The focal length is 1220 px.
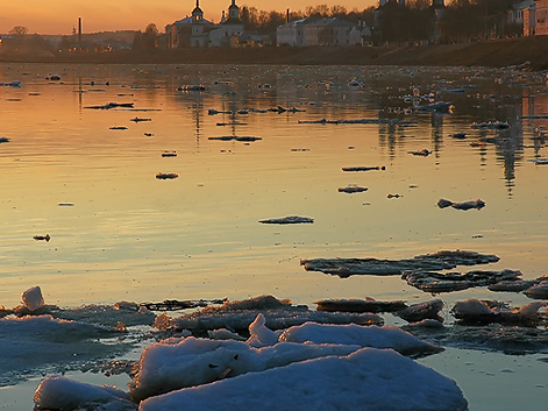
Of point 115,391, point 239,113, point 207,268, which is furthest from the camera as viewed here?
point 239,113

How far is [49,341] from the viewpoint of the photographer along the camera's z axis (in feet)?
25.8

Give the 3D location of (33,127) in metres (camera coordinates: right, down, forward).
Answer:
(-5.53, -1.79, 27.96)

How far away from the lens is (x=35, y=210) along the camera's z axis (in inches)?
538

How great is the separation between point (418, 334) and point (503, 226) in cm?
474

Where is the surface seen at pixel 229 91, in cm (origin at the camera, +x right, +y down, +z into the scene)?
(-200, -517, 5504)

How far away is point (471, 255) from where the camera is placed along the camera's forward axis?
10687 mm

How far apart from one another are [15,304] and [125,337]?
4.52 ft

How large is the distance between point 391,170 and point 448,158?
2124mm

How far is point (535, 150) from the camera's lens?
844 inches

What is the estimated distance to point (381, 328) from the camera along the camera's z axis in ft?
25.5

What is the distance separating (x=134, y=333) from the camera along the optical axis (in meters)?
8.12

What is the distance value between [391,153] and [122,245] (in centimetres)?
1034

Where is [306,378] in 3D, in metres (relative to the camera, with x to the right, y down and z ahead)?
(0.17, 0.92, 6.50)

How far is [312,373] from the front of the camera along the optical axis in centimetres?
654

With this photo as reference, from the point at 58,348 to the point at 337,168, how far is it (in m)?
11.0

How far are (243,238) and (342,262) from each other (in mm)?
1626

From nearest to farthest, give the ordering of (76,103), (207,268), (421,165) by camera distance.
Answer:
(207,268), (421,165), (76,103)

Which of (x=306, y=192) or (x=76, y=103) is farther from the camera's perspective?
(x=76, y=103)

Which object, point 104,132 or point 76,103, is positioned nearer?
point 104,132

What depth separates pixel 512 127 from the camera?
2766cm

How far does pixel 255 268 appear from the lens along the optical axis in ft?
34.0

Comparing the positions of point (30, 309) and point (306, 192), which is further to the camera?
point (306, 192)
